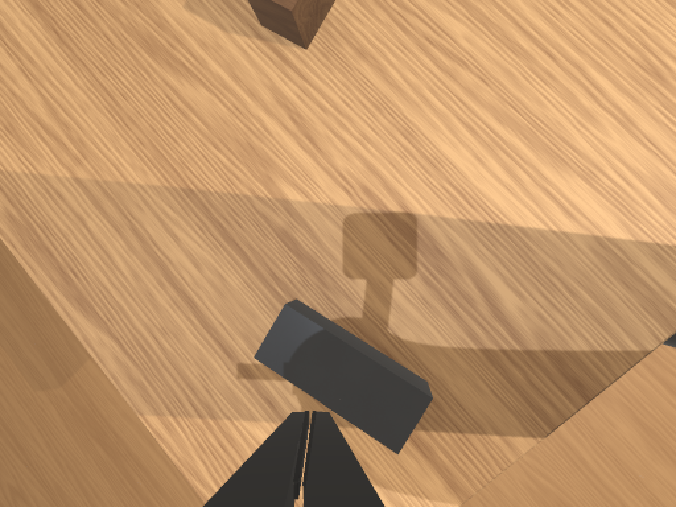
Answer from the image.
Query: Work out how far the block @ (345, 374) is from the camera's viewpoint. (Unit: millimeters) A rough figure will do.
Result: 187 mm
Query: What depth does the camera see the spot at pixel (539, 503) at (millimeters)? A rough figure will do.
Result: 796 mm
Query: camera to the spot at pixel (273, 303) distance pls
(Unit: millimeters) A rough figure will do.
Result: 220 mm
Query: How far are the block @ (345, 374) and the spot at pixel (651, 8) from each other (millimeters)? A rough figure will do.
Result: 259 mm
Query: what is distance between the spot at pixel (656, 458) and the spot at pixel (291, 81)
(Unit: millimeters) A rough figure will do.
Result: 1054 mm
Query: Distance from camera: which is greater, the spot at pixel (441, 375) or the spot at pixel (656, 458)?
Result: the spot at pixel (656, 458)
